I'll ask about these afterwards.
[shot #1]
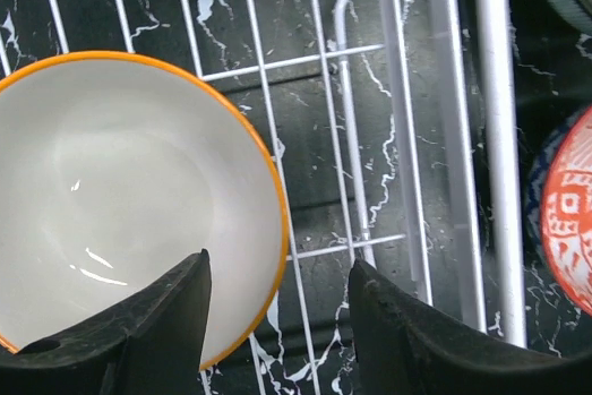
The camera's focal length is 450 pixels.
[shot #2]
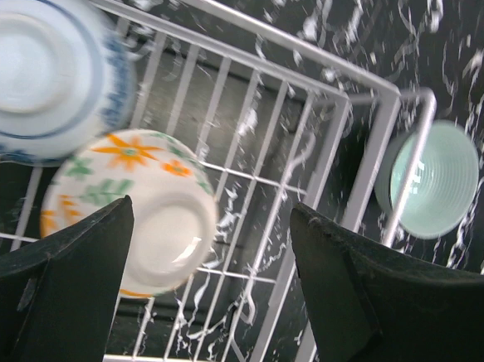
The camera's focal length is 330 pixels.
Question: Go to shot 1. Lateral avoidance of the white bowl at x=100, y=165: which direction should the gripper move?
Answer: right

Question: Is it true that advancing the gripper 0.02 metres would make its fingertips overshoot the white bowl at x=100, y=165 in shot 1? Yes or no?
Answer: no

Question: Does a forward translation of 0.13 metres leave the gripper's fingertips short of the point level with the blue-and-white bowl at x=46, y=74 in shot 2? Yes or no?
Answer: no

